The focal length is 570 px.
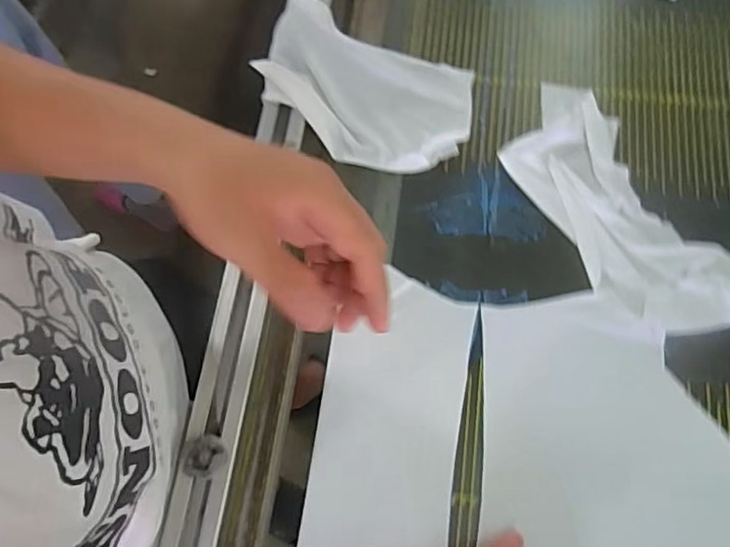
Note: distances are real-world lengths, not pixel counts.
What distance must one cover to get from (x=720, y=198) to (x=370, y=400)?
47.5 centimetres

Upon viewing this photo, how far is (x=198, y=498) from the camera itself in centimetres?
56.6

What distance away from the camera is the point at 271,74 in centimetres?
69.0

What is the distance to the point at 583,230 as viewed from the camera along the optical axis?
62.3 cm

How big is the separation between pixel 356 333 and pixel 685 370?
34.9 centimetres

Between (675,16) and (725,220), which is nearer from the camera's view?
(725,220)

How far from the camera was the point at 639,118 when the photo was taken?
27.08 inches

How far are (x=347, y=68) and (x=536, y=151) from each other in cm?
25.1

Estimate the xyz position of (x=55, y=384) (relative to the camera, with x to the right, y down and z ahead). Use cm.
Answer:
(-17.0, 6.1, 33.2)

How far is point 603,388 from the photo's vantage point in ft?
1.887

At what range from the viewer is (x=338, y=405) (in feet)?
1.957

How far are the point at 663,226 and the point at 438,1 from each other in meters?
0.415

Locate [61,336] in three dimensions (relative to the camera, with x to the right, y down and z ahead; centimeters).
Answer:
(-17.6, 3.7, 35.2)

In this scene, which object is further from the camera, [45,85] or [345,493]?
[345,493]

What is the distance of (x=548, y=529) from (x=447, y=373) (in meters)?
0.187

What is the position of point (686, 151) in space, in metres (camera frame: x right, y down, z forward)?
(0.400, -0.152, 0.667)

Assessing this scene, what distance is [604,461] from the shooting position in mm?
561

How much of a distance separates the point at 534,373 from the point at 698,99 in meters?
0.418

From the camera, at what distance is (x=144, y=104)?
0.321 m

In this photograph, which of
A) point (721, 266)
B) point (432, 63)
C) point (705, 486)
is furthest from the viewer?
point (432, 63)

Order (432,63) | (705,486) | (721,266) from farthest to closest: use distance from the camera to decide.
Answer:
(432,63) → (721,266) → (705,486)

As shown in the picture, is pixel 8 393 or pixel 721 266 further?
pixel 721 266

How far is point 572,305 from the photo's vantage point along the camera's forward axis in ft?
1.958
